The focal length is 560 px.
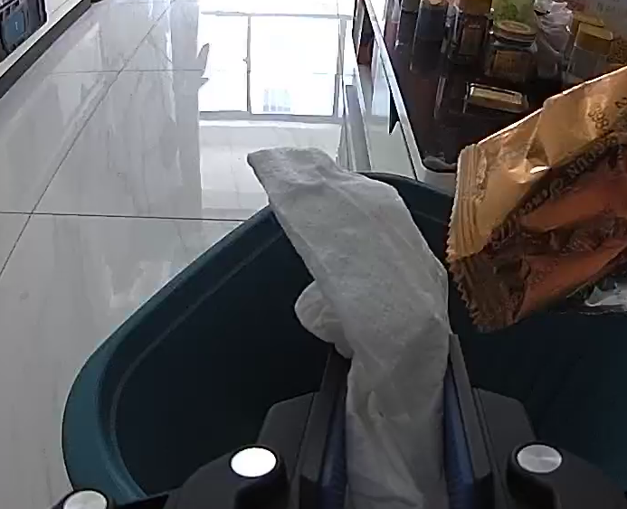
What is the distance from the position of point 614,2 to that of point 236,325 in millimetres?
1017

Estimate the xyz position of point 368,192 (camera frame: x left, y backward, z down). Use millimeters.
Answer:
(-11, -112, -13)

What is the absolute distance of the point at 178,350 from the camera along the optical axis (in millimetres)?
204

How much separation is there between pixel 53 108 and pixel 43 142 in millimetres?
213

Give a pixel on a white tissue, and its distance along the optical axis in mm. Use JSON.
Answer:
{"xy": [375, 282], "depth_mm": 98}

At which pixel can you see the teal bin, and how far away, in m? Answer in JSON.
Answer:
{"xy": [169, 353], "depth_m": 0.200}

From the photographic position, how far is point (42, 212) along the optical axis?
124.6cm

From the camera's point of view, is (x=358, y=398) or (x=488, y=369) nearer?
(x=358, y=398)

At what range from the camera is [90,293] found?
3.527ft

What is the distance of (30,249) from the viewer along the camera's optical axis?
3.778 ft

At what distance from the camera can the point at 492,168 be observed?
13.6 centimetres

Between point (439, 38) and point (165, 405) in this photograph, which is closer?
point (165, 405)

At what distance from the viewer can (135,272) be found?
113.2cm

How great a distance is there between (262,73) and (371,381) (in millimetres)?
1894

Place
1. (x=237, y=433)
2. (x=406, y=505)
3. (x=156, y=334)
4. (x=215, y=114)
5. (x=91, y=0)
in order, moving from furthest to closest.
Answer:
1. (x=91, y=0)
2. (x=215, y=114)
3. (x=237, y=433)
4. (x=156, y=334)
5. (x=406, y=505)

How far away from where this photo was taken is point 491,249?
129 mm

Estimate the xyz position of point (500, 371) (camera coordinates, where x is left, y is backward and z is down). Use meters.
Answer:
(-0.090, -0.257, 0.058)

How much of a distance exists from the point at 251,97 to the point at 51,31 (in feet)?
3.347

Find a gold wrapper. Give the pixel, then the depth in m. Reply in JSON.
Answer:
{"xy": [584, 209], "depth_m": 0.121}

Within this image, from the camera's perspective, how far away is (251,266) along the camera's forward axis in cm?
22.8
